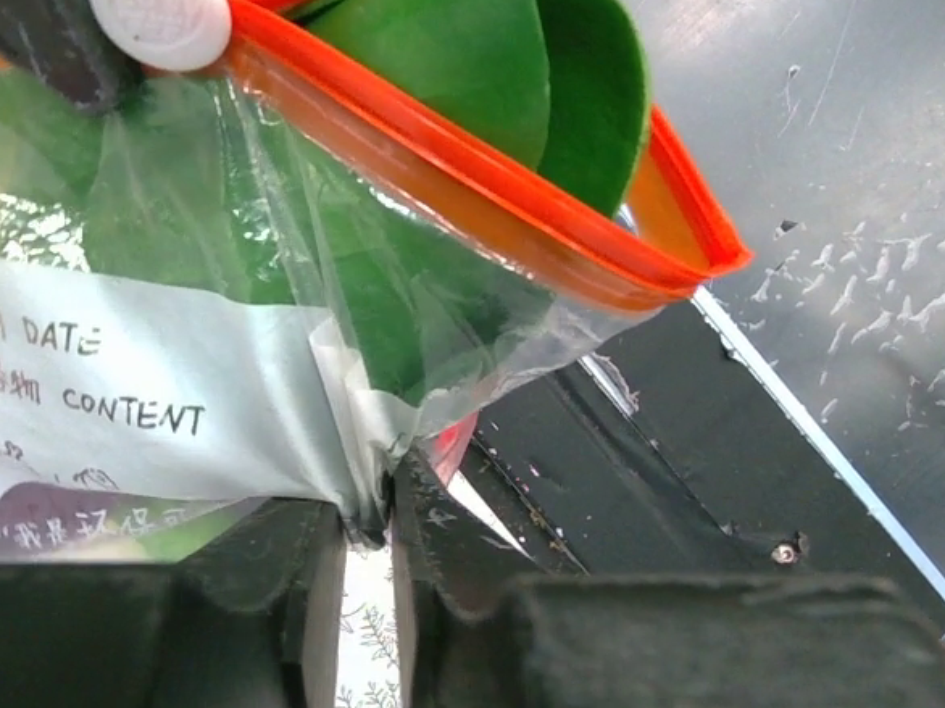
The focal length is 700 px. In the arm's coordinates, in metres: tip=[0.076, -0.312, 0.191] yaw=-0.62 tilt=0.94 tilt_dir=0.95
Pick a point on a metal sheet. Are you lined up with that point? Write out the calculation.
Metal sheet: pixel (855, 87)
Going straight down, the gripper lands at: (367, 455)
Gap right in the image ≈ 0.233 m
Gap up in the image ≈ 0.168 m
Image right, in the arm's axes = (cos(yaw), sin(yaw)) = (cos(-0.62), sin(-0.62)) = (0.814, -0.581)
Image up, in the arm's axes = (-sin(yaw), cos(yaw)) = (0.581, 0.814)
Move = gap right × image right + gap up × image up = 0.233 × (0.814, -0.581) + 0.168 × (0.581, 0.814) = (0.287, 0.001) m
Goal = tip + move = (0.076, -0.312) + (0.287, 0.001) = (0.363, -0.311) m
Distance to move = √(0.287² + 0.001²) = 0.287 m
Lined up (within 0.02 m)? 0.287 ≥ 0.02, so no
